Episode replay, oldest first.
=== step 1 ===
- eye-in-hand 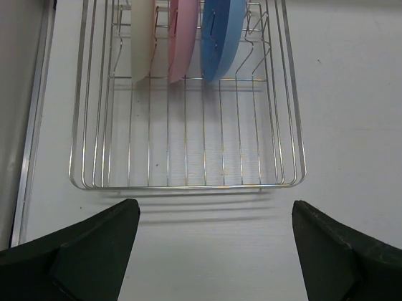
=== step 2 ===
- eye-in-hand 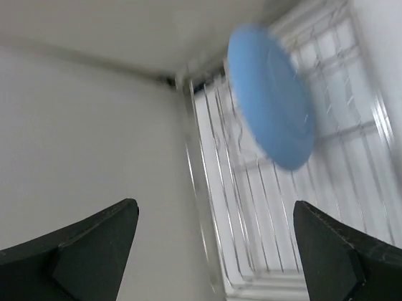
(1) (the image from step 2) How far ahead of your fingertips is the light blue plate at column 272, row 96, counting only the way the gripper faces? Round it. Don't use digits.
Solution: Eighteen centimetres
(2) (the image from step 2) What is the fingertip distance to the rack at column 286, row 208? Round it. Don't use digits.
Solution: Thirty-six centimetres
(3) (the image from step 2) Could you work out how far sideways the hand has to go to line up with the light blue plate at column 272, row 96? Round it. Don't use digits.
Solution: Right by six centimetres
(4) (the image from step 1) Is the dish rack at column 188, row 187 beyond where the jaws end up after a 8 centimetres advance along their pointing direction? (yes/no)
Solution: Yes
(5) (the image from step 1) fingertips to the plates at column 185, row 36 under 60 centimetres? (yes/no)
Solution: Yes
